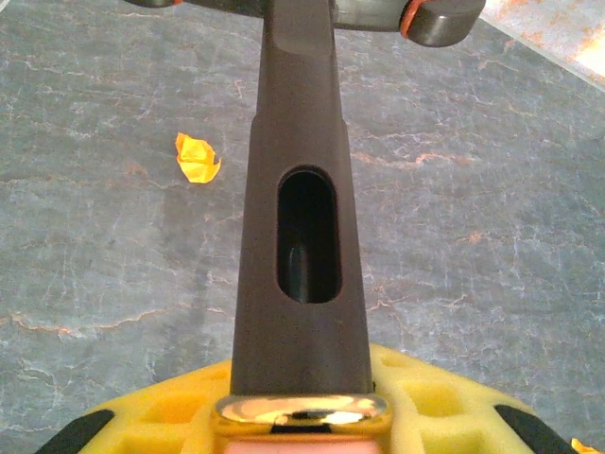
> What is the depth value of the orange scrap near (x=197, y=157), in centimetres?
34.8
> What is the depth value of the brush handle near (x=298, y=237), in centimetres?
7.5
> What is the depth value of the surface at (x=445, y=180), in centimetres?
44.9
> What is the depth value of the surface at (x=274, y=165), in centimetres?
7.4
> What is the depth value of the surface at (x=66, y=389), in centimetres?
28.8
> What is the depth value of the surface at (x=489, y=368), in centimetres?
40.1
